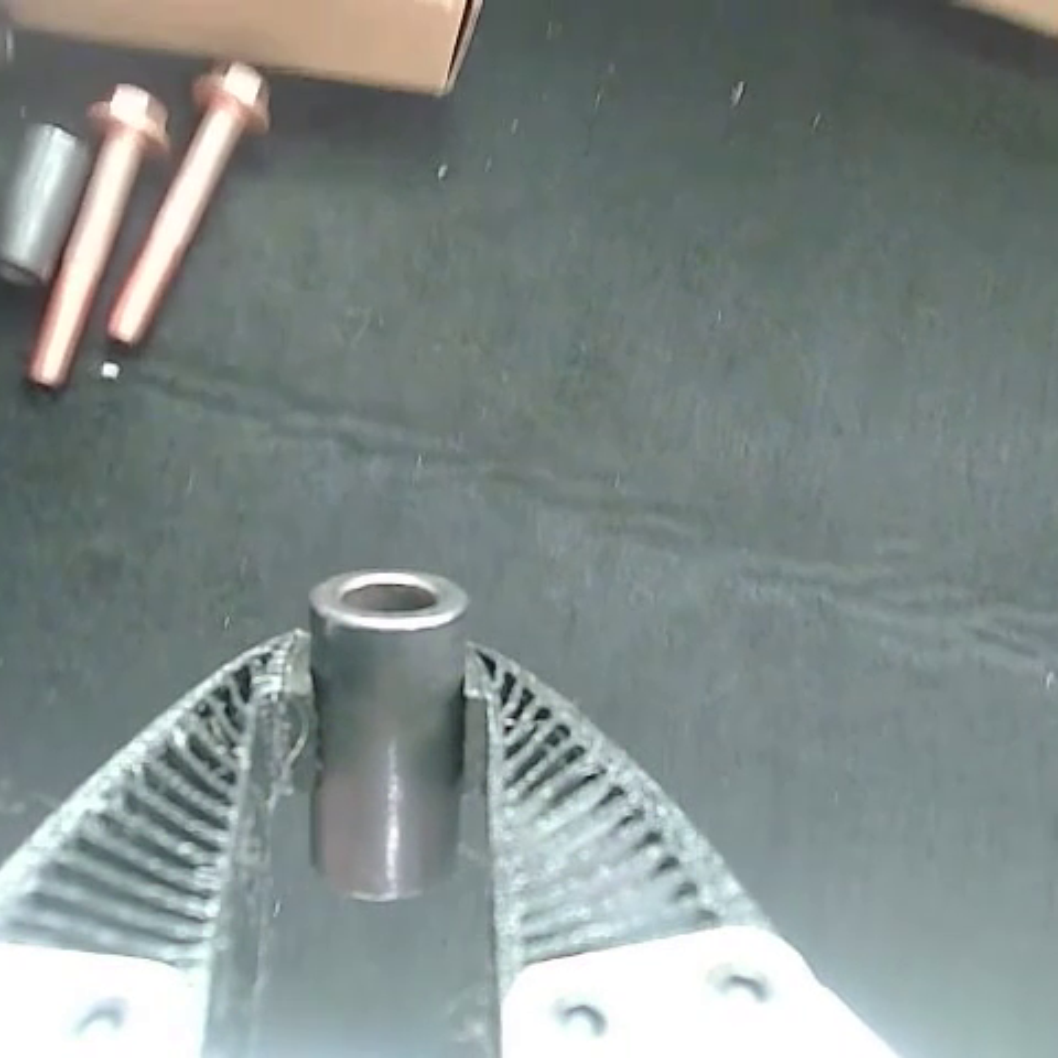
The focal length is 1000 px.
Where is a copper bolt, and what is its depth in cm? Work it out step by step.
Position in the image: (230, 93)
Opposite edges: (153, 319), (246, 66)
Span in the image = √((246 − 153)² + (319 − 66)²) = 270 px
Physical span ≈ 7.0 cm
Distance = focal length × physical span / span in the image = 1000 × 7.0 / 270 = 25.9 cm
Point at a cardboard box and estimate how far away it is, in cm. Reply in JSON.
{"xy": [406, 45], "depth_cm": 26.1}
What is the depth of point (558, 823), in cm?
9.8
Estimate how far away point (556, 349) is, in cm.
27.5
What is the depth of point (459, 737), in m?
0.13
